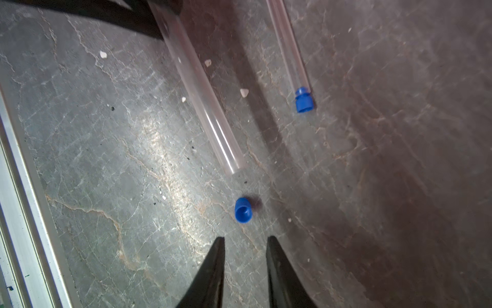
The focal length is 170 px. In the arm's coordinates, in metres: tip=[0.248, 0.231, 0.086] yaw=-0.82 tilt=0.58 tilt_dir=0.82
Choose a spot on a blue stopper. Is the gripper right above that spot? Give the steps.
Blue stopper: pixel (243, 211)
Going straight down, the gripper lands at: (247, 218)
Offset right in the picture ≈ -0.004 m
Offset up in the picture ≈ 0.006 m
Picture right, in the arm's axes = (cos(yaw), sin(yaw)) = (cos(-0.82), sin(-0.82)) = (0.682, -0.731)
Picture up, in the arm's axes = (-sin(yaw), cos(yaw)) = (0.731, 0.682)
Move = offset right × picture right + offset up × picture up = -0.004 × (0.682, -0.731) + 0.006 × (0.731, 0.682) = (0.002, 0.007) m
New position = tip + move = (0.248, 0.231) + (0.002, 0.007) = (0.250, 0.238) m
Distance to move = √(0.002² + 0.007²) = 0.007 m
Lined up (within 0.02 m)? 0.007 < 0.02, so yes
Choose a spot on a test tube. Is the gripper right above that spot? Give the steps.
Test tube: pixel (305, 105)
Going straight down, the gripper lands at: (247, 218)
Offset right in the picture ≈ 0.053 m
Offset up in the picture ≈ 0.098 m
Picture right, in the arm's axes = (cos(yaw), sin(yaw)) = (cos(-0.82), sin(-0.82)) = (0.682, -0.731)
Picture up, in the arm's axes = (-sin(yaw), cos(yaw)) = (0.731, 0.682)
Move = offset right × picture right + offset up × picture up = 0.053 × (0.682, -0.731) + 0.098 × (0.731, 0.682) = (0.108, 0.028) m
New position = tip + move = (0.248, 0.231) + (0.108, 0.028) = (0.356, 0.259) m
Distance to move = √(0.108² + 0.028²) = 0.112 m
Lined up (within 0.02 m)? 0.112 ≥ 0.02, so no
